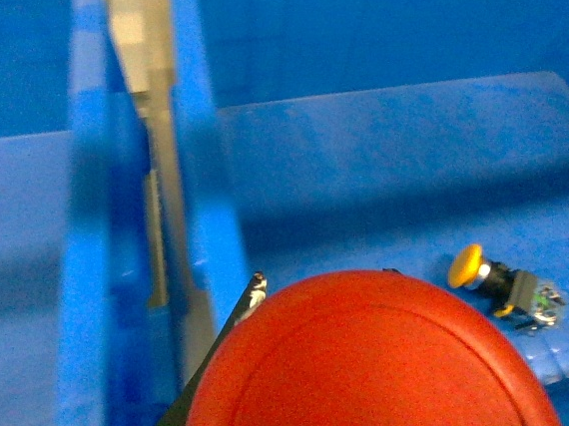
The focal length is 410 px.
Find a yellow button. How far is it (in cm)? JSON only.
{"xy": [464, 270], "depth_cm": 30.7}
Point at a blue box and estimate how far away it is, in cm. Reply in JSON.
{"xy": [435, 131], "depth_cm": 40.3}
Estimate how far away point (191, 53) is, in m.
0.200
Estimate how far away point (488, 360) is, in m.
0.068
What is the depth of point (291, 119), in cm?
38.5
